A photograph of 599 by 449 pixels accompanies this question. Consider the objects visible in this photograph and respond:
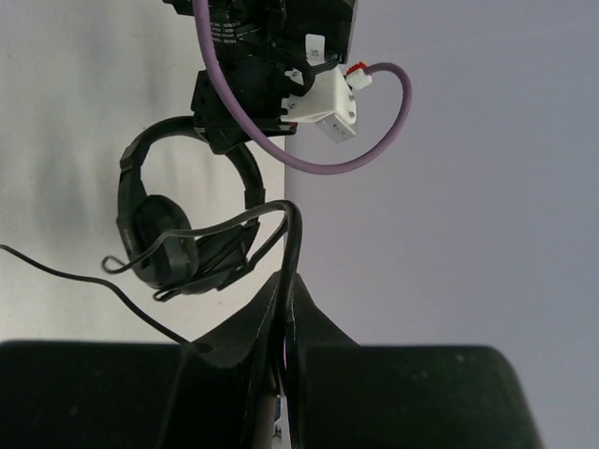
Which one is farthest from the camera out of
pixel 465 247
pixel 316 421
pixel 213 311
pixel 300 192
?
pixel 300 192

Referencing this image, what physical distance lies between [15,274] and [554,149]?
68.4 cm

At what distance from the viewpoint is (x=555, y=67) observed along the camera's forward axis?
0.490 meters

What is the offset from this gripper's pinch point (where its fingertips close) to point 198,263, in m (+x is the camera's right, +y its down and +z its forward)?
(-0.091, 0.016, 0.205)

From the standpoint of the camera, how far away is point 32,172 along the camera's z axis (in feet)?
1.268

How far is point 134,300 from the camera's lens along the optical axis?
50.2 cm

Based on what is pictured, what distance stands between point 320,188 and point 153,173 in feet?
1.062

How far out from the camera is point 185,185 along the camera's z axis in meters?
0.550

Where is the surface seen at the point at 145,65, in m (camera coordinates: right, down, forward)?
(-0.203, -0.216, 0.477)

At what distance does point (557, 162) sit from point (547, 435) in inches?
16.04

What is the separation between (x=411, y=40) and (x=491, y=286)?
0.413m

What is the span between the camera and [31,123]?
38.1cm

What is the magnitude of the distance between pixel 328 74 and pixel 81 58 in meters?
0.297

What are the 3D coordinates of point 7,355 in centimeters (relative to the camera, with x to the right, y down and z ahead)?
(-2.6, 1.1, 3.2)

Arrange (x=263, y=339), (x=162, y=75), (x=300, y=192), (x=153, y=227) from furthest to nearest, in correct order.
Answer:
(x=300, y=192)
(x=162, y=75)
(x=153, y=227)
(x=263, y=339)

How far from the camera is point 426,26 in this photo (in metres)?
0.570

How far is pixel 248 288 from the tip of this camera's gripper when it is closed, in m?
0.560

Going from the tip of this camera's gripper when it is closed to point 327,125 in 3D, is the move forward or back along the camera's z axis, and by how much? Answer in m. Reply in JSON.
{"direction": "forward", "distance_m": 0.189}

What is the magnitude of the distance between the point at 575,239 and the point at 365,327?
1.207 feet

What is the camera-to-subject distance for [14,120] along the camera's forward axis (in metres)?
0.369

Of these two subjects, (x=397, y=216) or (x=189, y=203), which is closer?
(x=189, y=203)

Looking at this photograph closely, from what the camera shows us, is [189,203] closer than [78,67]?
No

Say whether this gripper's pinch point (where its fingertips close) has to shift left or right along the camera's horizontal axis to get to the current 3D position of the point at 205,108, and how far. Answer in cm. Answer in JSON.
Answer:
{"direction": "left", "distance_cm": 8.4}

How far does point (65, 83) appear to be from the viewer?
40.3cm

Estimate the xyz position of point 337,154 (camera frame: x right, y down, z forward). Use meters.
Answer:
(0.071, -0.141, 0.689)

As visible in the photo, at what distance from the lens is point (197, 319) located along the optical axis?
599 mm

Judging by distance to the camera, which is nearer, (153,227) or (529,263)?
(153,227)
